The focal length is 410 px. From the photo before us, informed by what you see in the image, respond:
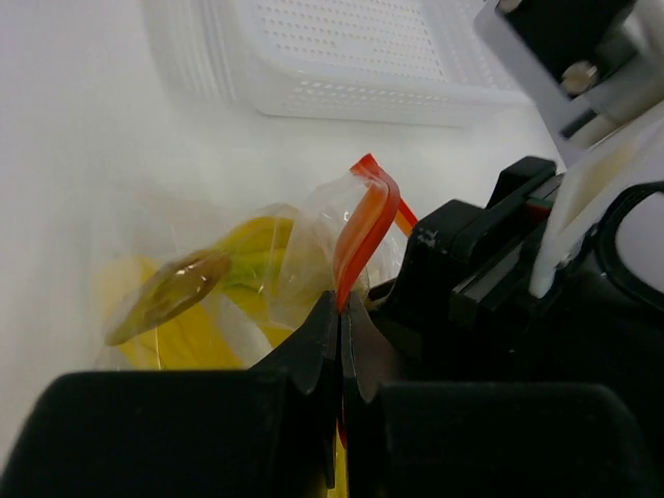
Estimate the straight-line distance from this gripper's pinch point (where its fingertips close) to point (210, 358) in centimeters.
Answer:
15.7

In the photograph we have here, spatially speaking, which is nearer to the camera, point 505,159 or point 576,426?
point 576,426

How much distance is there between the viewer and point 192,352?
265mm

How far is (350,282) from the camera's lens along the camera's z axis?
0.128 m

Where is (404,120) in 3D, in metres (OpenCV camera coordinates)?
(0.071, -0.137, 0.429)

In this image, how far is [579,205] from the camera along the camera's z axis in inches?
3.53

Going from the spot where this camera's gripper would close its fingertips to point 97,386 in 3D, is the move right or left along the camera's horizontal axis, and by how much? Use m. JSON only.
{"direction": "left", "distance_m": 0.021}

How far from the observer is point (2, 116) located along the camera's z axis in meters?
0.277

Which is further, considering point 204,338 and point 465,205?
point 204,338

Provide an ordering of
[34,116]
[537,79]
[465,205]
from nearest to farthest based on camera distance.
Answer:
[537,79] < [465,205] < [34,116]

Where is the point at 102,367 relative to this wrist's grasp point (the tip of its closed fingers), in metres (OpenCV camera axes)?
(-0.150, 0.056, 0.105)

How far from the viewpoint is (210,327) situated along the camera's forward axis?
271 millimetres

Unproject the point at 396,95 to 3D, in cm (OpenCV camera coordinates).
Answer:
(5.1, -13.1, 34.3)

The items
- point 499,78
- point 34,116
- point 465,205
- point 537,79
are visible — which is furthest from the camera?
point 499,78

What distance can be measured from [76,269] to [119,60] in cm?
17.9

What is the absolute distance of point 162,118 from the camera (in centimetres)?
32.8

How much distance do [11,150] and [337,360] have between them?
30.1 cm

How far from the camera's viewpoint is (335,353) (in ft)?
0.300

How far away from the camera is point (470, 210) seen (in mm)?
106

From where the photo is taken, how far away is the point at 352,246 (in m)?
0.132

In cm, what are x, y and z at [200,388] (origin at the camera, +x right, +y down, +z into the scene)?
(-1.1, 1.2, 3.4)

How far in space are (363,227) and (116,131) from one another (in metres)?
0.263

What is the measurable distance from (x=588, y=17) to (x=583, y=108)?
16 mm

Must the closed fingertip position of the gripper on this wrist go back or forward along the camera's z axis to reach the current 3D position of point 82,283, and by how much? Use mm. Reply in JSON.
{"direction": "forward", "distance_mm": 115}

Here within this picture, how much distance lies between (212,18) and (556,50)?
1.290 feet

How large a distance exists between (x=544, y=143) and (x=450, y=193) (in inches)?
8.85

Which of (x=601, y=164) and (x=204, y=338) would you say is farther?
(x=204, y=338)
